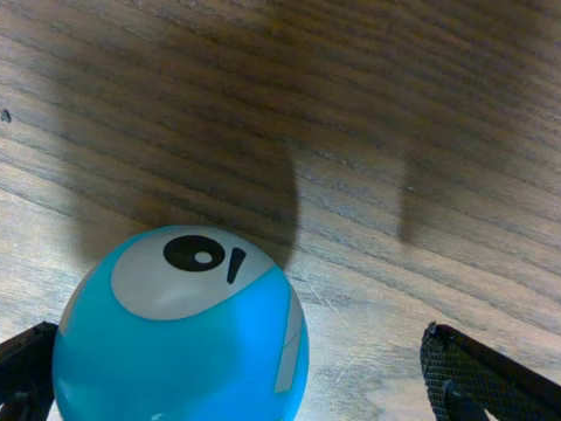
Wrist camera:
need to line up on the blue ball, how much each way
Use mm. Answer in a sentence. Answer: The lateral and vertical move bringing the gripper in line with the blue ball is 9mm to the left and 21mm up.
